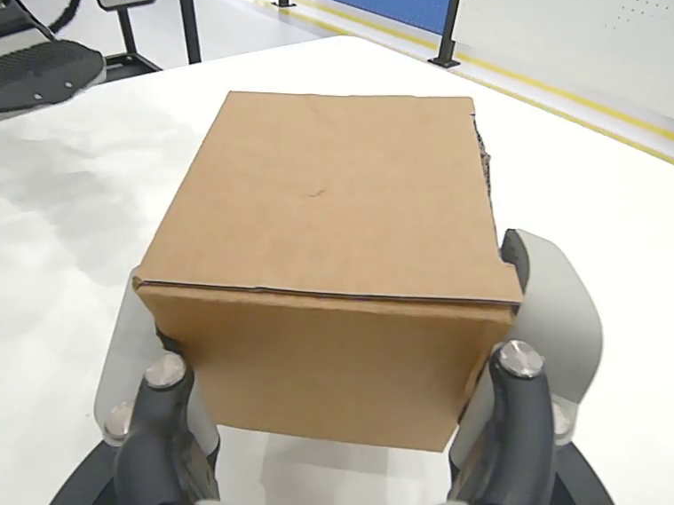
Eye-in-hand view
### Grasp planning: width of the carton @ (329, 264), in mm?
80

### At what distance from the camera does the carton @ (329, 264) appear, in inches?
3.6

